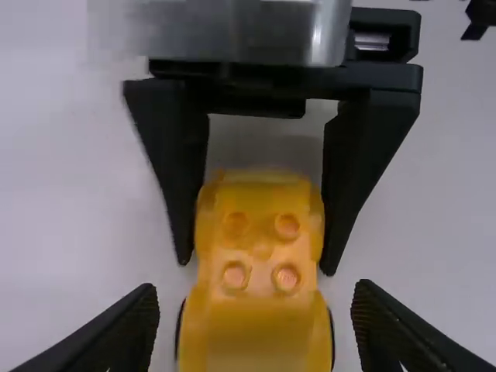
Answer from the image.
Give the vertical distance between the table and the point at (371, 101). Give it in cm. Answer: Approx. 7.4 cm.
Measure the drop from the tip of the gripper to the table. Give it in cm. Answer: Approx. 5.2 cm.
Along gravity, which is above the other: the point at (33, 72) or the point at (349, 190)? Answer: The point at (349, 190).
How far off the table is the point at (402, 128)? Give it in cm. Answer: Approx. 6.8 cm.
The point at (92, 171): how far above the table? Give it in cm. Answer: Approx. 0.0 cm.
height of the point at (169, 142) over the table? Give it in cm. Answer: Approx. 5.8 cm.
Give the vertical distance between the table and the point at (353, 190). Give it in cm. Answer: Approx. 4.9 cm.
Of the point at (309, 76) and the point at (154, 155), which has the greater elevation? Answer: The point at (309, 76).
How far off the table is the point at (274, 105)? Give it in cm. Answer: Approx. 3.5 cm.
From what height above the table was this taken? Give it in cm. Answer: Approx. 15.3 cm.
